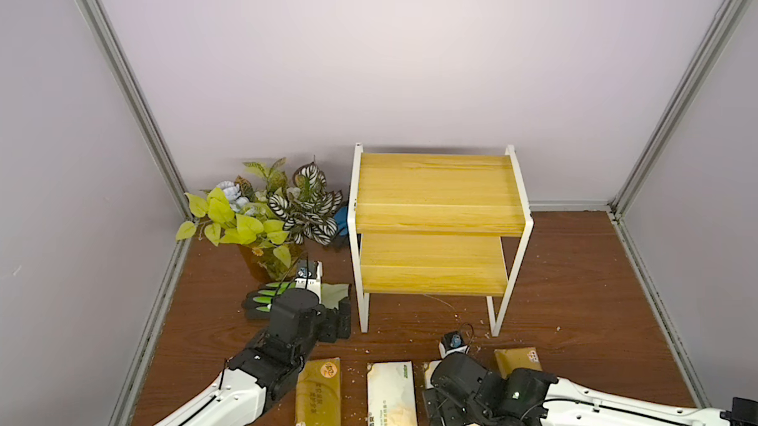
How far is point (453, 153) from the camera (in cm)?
114.5
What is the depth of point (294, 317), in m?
0.628
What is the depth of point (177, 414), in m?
0.509
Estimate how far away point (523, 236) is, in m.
0.733
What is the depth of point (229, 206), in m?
0.915
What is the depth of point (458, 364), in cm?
62.3
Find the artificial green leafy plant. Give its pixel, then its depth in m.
(269, 206), 0.848 m
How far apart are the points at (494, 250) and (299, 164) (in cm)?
44.7
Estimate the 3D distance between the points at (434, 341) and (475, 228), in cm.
34.0
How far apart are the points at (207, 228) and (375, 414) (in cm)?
49.1
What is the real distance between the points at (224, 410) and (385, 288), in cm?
41.0
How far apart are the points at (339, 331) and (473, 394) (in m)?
0.273
